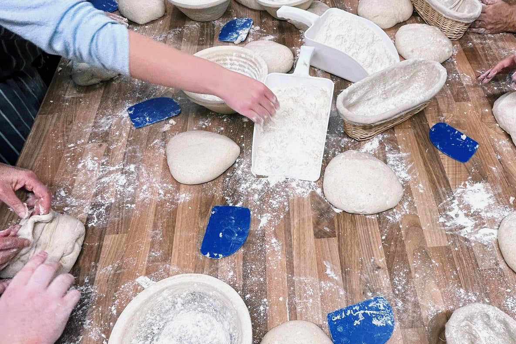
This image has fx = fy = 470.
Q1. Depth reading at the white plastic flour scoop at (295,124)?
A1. 34.9 inches.

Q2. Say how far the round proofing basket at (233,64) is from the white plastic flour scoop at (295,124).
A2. 7.3 inches.

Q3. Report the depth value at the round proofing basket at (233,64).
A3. 36.9 inches.

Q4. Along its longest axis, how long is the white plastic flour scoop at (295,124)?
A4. 12.3 inches.

